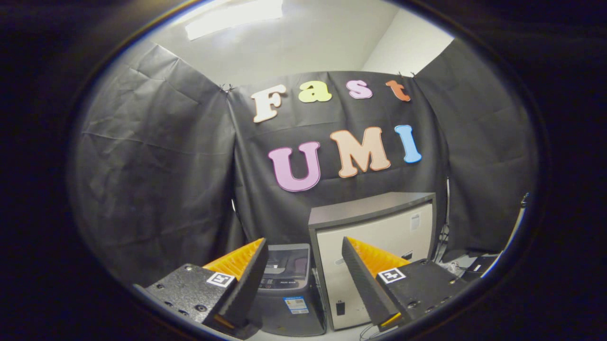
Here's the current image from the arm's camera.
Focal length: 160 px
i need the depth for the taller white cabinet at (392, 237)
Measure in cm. 33.7 cm.
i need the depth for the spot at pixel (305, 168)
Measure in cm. 87.6 cm.
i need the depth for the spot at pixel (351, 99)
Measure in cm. 89.7 cm.
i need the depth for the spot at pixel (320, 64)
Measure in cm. 159.6 cm.
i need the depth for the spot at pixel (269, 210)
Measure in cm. 88.5 cm.
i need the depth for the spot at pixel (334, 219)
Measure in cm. 35.5 cm.
